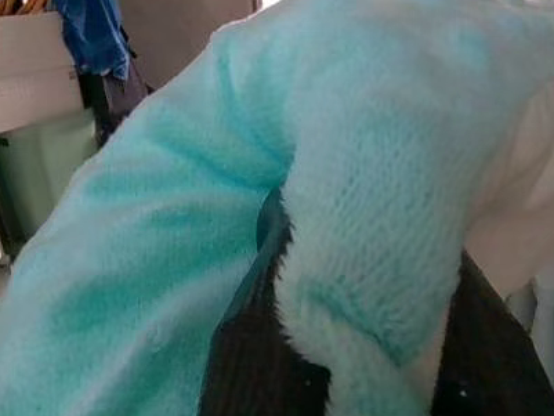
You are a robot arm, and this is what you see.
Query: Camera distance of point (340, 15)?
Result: 0.098 m
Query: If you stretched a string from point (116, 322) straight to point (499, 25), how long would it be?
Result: 0.109 m
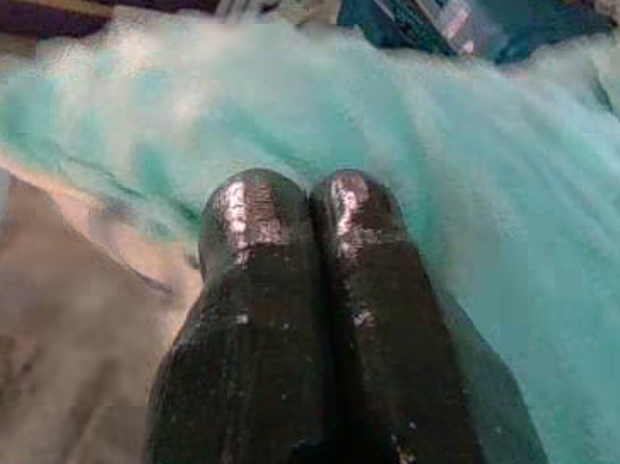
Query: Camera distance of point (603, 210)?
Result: 0.131 m
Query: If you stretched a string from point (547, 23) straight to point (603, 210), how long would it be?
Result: 0.860 m
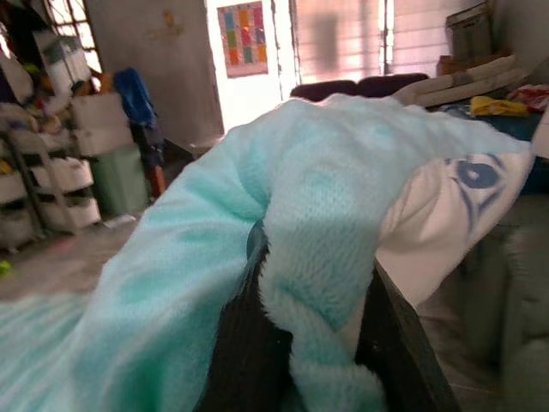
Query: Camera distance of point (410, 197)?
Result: 0.120 m
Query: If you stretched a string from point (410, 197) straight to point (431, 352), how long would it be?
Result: 0.067 m
